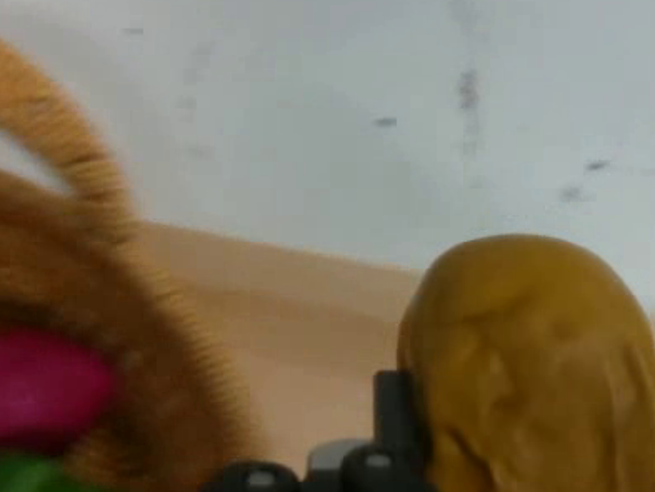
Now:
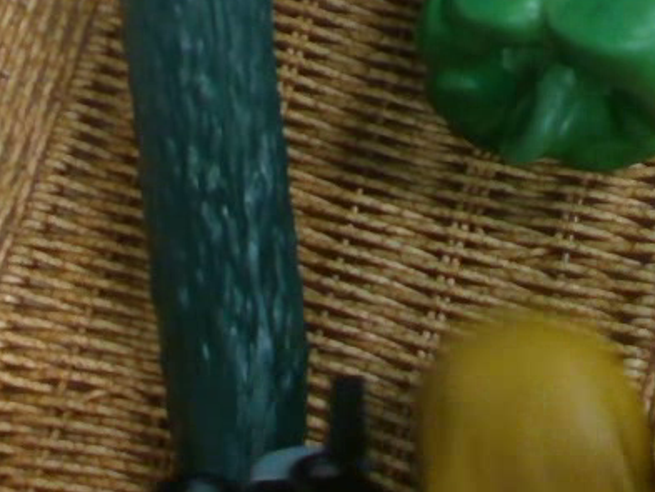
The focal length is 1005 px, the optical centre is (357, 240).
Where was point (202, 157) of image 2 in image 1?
out of view
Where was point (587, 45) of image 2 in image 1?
out of view
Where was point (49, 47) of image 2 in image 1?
out of view
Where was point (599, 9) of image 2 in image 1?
out of view
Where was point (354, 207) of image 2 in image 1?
out of view
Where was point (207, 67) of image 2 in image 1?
out of view
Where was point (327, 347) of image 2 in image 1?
out of view
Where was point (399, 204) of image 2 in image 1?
out of view
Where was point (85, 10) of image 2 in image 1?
out of view
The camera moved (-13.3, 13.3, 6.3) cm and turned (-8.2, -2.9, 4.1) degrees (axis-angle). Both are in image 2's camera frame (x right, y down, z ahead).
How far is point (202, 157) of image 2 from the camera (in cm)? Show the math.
Match in image 1: out of view, so can't triangulate
Estimated depth ≈ 21.5 cm
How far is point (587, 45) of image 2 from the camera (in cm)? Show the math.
Match in image 1: out of view, so can't triangulate
Estimated depth ≈ 20.5 cm
